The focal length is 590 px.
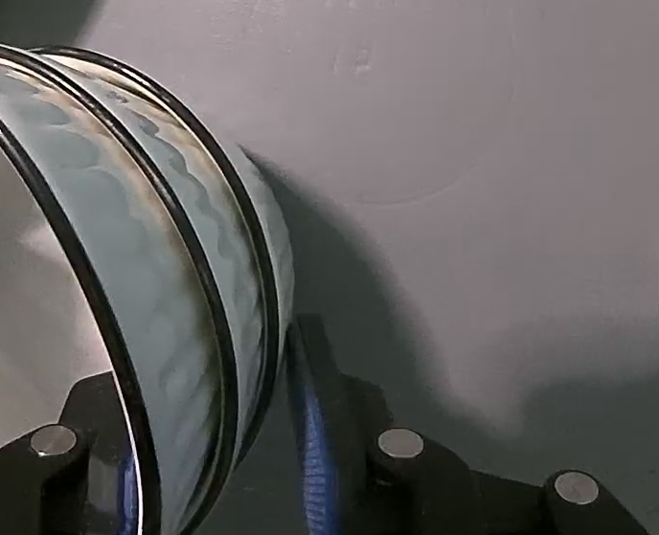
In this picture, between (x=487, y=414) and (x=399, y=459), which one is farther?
(x=487, y=414)

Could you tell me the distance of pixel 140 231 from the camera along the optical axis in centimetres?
8.1

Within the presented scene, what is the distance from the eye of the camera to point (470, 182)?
0.492 feet

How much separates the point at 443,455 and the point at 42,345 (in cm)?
11.1

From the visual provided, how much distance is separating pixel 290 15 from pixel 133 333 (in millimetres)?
108

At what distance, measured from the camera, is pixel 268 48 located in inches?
6.00

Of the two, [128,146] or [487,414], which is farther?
[487,414]

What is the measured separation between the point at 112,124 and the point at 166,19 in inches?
3.33

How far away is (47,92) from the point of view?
8.2 cm

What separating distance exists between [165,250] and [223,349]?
0.065ft

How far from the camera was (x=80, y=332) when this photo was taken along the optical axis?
144 millimetres

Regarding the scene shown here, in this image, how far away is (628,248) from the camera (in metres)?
0.145

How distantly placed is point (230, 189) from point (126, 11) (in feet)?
0.283

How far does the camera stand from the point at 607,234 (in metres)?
0.145

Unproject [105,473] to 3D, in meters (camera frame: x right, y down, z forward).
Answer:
(-0.029, 0.029, 0.074)

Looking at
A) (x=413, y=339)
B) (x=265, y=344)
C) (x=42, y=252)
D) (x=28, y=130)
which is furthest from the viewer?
(x=413, y=339)

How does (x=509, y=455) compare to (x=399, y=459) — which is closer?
(x=399, y=459)

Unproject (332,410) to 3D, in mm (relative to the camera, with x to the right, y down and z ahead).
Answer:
(1, 22, 91)

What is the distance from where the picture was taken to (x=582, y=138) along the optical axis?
14.2 cm

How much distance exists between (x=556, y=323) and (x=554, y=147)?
0.152 feet

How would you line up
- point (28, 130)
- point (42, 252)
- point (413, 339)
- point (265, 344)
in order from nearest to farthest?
point (28, 130)
point (265, 344)
point (42, 252)
point (413, 339)

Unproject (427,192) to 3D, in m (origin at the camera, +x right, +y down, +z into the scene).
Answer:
(0.026, -0.019, 0.153)

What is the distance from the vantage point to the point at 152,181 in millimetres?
88
